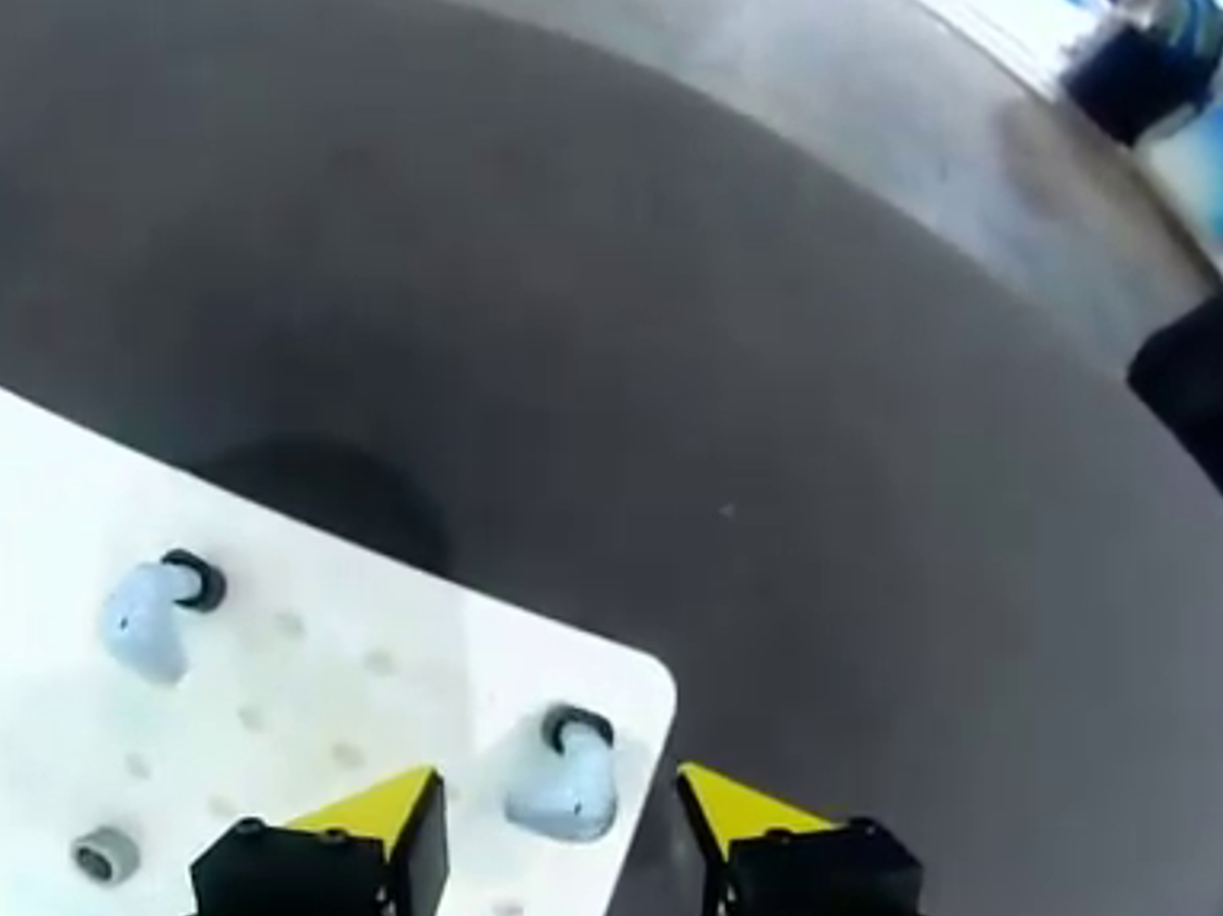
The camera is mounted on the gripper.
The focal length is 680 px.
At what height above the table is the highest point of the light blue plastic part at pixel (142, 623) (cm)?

3.9 centimeters

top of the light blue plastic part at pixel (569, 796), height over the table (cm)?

3.7 centimeters

